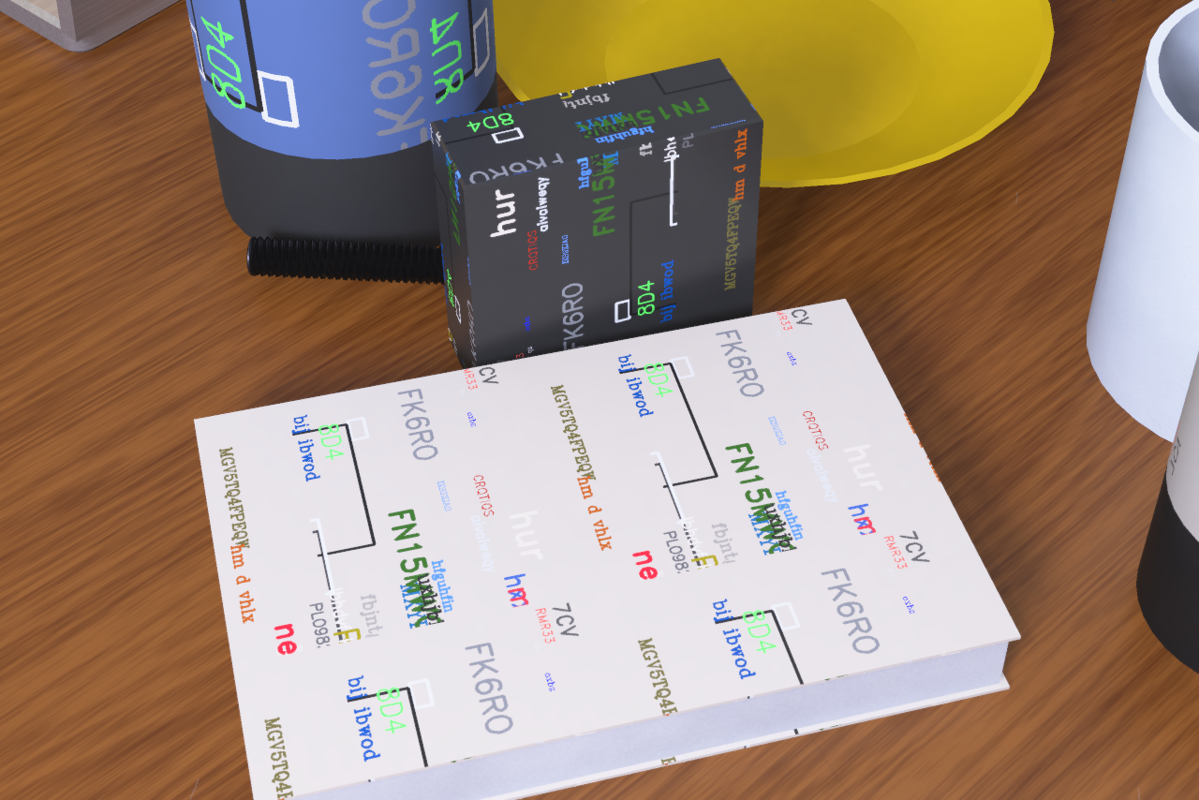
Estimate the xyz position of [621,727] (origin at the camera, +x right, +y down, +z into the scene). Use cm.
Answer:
(0.5, 7.5, 44.9)

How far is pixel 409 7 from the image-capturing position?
533 mm

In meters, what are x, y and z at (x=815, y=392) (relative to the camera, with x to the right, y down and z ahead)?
(0.057, -0.002, 0.520)

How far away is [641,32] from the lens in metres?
0.666

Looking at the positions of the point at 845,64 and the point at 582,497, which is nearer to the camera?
the point at 582,497

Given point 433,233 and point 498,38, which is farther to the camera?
point 498,38

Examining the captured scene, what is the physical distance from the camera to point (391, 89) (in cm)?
54.8

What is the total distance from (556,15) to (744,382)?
19.2 cm

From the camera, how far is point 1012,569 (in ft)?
1.649

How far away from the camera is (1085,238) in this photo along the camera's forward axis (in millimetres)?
594

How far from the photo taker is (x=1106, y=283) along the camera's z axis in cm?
53.8

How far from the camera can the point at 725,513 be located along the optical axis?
0.490m

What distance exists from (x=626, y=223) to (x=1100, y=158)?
0.186 meters

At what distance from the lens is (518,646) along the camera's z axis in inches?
18.15

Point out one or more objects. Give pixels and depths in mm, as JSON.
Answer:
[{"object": "box", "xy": [599, 214], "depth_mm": 511}]

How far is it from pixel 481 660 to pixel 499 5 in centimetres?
26.6

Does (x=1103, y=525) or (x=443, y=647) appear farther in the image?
(x=1103, y=525)

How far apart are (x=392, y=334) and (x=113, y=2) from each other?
18.1 centimetres
